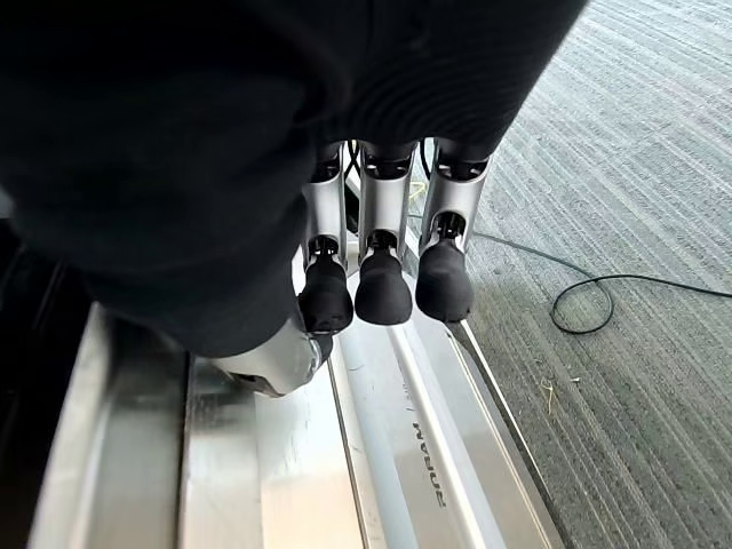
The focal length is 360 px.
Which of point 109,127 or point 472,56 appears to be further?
point 472,56

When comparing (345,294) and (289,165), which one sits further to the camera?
(345,294)

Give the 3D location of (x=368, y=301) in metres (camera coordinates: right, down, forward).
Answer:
(0.007, 0.003, 0.128)

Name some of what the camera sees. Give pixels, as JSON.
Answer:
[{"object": "silver panel", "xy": [378, 459]}]

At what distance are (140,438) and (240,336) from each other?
2.45 inches

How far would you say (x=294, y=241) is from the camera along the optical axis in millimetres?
73

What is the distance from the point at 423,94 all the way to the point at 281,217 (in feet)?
0.12

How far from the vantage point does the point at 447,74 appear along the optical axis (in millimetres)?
65

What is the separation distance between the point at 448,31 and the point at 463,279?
0.08 m

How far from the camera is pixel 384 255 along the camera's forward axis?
0.461 ft

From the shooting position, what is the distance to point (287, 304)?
87 millimetres

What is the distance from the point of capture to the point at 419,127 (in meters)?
0.08

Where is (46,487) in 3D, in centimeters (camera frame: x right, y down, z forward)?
(-5.6, 3.6, 6.6)

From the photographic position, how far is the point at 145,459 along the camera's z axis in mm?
113

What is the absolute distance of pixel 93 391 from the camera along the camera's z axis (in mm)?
110

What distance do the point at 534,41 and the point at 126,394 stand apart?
0.455 feet

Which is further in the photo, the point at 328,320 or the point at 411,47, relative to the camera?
the point at 328,320

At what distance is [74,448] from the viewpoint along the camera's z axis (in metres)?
0.07
